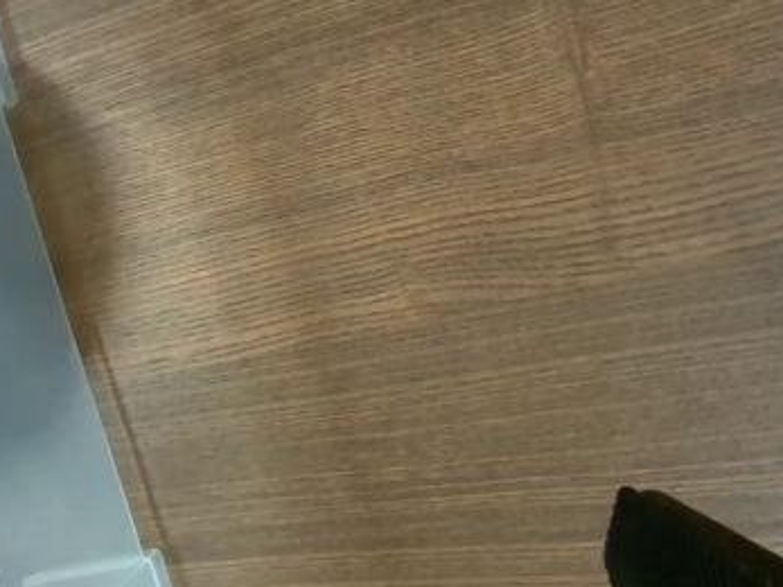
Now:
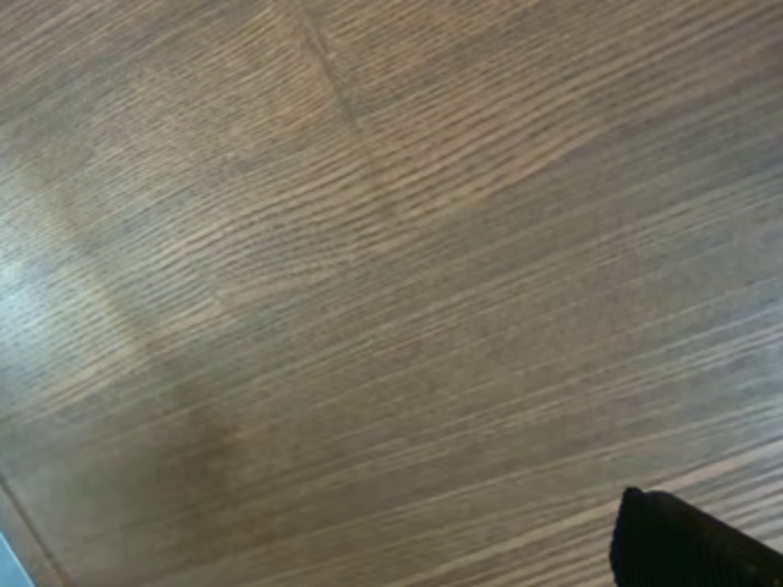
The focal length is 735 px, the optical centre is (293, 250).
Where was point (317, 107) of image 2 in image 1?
[561, 122]
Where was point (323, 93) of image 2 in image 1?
[572, 110]
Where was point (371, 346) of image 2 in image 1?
[555, 376]
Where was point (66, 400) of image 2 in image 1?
[220, 357]
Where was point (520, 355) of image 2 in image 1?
[713, 422]
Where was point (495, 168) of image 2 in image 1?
[738, 225]
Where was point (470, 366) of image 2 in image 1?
[656, 421]
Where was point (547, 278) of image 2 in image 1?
[764, 350]
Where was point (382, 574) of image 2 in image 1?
out of view
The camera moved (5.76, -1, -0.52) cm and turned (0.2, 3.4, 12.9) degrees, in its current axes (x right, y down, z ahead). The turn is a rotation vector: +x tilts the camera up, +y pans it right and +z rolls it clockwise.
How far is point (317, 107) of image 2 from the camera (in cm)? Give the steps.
In image 1: (561, 122)
Lens distortion: small
With the camera's turn undone = (561, 122) rotated by (-0.2, -3.4, -12.9) degrees = (479, 76)
Parallax in x = 479 - 317 = 162 px
Pixels from centre = 479 - 293 = 186 px
Depth = (focal length * move right - pixels from centre * move ahead) / parallax = (735 * 5.76 - 186 * (-0.52)) / 162 = (4233.6 - (-96.72)) / 162 = 4330.32 / 162 = 26.7 cm
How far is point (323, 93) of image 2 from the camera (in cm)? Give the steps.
In image 1: (572, 110)
Lens distortion: small
With the camera's turn undone = (572, 110) rotated by (-0.2, -3.4, -12.9) degrees = (486, 63)
Parallax in x = 486 - 323 = 163 px
Pixels from centre = 486 - 293 = 193 px
Depth = (focal length * move right - pixels from centre * move ahead) / parallax = (735 * 5.76 - 193 * (-0.52)) / 163 = (4233.6 - (-100.36)) / 163 = 4333.96 / 163 = 26.6 cm
